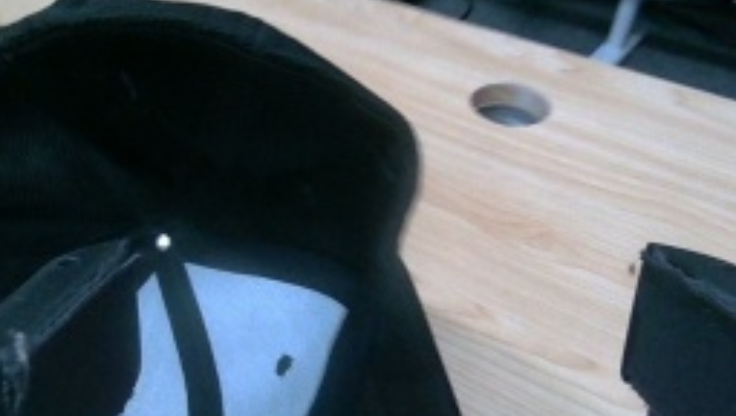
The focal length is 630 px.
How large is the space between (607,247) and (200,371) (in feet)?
0.674

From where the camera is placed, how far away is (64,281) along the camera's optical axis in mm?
76

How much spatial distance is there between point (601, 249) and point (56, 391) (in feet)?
0.963

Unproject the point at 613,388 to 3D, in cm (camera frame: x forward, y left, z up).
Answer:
(25.8, -9.9, -7.4)

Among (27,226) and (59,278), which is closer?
(59,278)

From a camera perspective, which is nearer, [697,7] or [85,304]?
[85,304]

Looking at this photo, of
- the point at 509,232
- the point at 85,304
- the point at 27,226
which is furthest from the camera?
the point at 509,232

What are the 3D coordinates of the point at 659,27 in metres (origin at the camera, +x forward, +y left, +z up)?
(1.839, -0.803, 0.497)

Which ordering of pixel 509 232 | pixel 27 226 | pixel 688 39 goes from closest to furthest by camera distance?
pixel 27 226 → pixel 509 232 → pixel 688 39

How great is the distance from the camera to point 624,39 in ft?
5.475

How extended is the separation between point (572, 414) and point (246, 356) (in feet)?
0.429

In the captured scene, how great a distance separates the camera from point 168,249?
0.852 feet

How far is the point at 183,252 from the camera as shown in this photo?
0.857 ft

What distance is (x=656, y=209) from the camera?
13.47 inches

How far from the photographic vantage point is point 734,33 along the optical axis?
5.998ft

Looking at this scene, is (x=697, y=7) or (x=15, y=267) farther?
(x=697, y=7)

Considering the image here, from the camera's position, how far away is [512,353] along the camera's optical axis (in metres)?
0.269

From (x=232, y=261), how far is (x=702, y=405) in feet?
0.681

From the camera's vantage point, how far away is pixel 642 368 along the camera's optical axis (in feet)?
0.307

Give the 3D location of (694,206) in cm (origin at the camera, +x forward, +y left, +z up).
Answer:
(34.5, -17.1, 0.0)

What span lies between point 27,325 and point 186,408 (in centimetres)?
18.1

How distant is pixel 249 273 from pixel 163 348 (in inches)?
1.85

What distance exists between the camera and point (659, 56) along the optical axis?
1.725m
